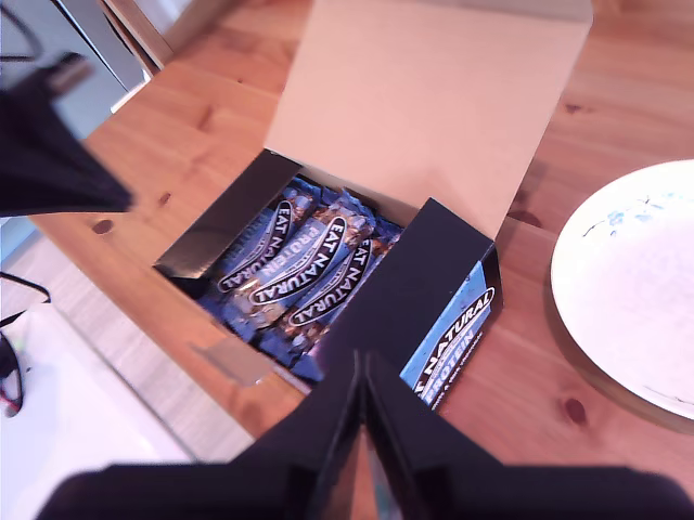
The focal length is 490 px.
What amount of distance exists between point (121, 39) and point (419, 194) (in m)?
0.754

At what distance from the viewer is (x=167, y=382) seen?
448 mm

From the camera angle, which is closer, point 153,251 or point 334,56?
point 334,56

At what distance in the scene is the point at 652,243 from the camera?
357 millimetres

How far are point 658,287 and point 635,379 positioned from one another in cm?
7.5

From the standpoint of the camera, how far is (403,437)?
0.086 metres

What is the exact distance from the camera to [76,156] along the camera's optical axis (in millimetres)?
272

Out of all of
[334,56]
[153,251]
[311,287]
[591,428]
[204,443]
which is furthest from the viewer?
[153,251]

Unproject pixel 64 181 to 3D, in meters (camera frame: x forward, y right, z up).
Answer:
(0.268, -0.157, 0.044)

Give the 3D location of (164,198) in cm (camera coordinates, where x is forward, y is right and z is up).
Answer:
(59.2, -22.9, 7.7)

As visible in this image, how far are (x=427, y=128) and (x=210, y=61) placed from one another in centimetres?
53.8

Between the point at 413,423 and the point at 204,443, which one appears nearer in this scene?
the point at 413,423

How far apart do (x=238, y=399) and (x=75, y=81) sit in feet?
0.851

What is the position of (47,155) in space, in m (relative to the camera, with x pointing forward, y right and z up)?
(0.267, -0.166, 0.058)

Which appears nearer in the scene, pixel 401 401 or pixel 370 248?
pixel 401 401

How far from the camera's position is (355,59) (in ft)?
1.237

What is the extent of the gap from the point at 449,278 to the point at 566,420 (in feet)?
0.411

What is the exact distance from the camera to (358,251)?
367mm

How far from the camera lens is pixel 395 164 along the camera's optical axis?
353 millimetres

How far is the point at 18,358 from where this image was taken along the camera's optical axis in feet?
1.578

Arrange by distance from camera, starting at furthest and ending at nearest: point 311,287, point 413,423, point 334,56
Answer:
1. point 334,56
2. point 311,287
3. point 413,423

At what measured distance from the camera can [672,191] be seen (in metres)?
0.358

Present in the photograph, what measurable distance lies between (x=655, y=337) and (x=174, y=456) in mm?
352
